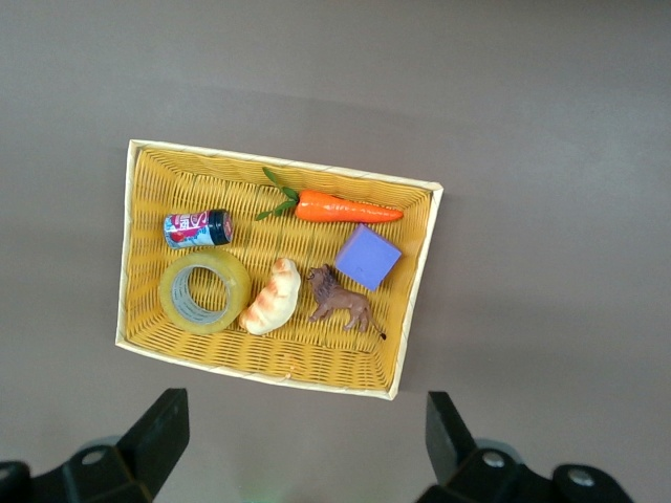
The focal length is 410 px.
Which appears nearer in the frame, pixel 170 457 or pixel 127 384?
pixel 170 457

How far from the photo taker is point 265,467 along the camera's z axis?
633 mm

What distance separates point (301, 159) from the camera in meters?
0.56

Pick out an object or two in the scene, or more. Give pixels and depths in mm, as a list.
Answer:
- tape [204,291]: 591 mm

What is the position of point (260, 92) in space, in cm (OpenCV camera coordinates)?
(-10.5, -21.6, 54.5)

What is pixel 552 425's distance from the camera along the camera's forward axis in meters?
0.60

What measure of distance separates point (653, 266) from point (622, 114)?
21.4 cm

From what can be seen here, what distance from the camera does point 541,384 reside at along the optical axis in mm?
592

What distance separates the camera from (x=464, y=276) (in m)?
0.57

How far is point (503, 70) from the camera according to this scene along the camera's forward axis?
52.8cm

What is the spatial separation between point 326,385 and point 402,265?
0.625 feet

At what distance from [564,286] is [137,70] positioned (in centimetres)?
66.2

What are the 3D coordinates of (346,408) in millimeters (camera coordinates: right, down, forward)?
(13, 234, 611)

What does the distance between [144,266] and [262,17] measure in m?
0.37

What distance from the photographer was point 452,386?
0.60 metres

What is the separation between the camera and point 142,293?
22.19 inches

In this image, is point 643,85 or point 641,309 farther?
point 641,309
